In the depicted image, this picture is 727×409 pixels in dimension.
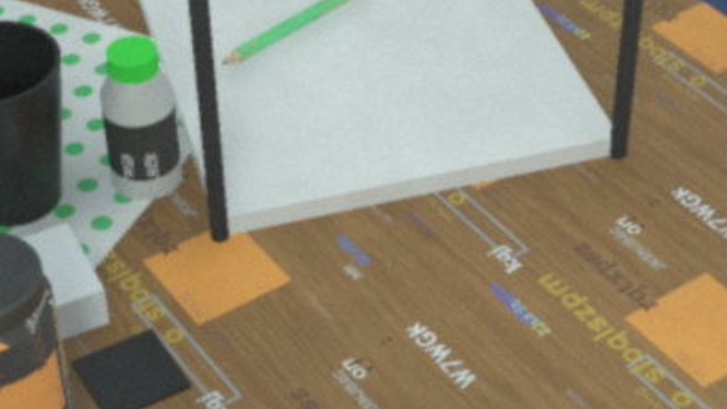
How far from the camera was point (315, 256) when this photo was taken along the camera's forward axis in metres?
1.007

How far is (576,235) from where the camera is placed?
101.7cm

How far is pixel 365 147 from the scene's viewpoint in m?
1.058

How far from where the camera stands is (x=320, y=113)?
1.083 m

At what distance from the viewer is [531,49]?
44.48 inches

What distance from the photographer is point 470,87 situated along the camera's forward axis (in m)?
1.100

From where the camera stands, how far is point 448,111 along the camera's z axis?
1082 millimetres

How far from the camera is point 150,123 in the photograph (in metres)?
1.006
